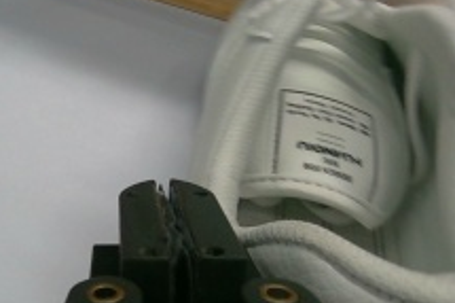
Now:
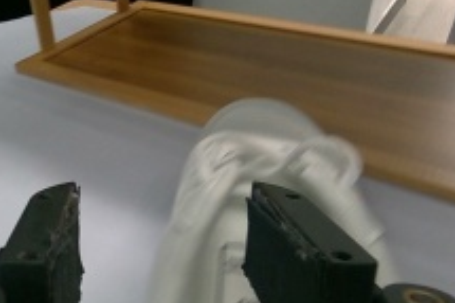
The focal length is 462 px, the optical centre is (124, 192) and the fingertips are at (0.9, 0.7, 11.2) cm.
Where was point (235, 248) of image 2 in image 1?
[296, 92]
